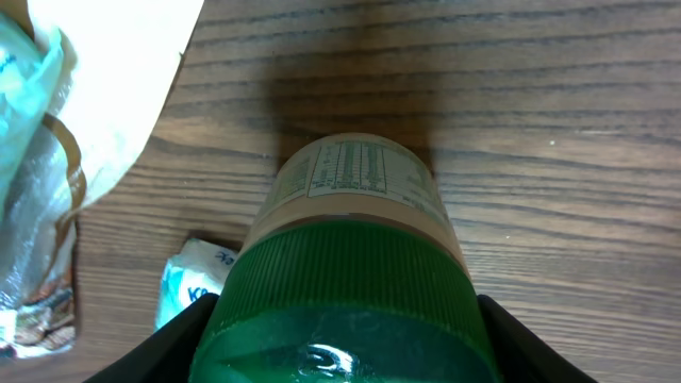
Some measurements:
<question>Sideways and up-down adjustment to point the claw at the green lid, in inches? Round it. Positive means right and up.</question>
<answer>[0, 1]</answer>
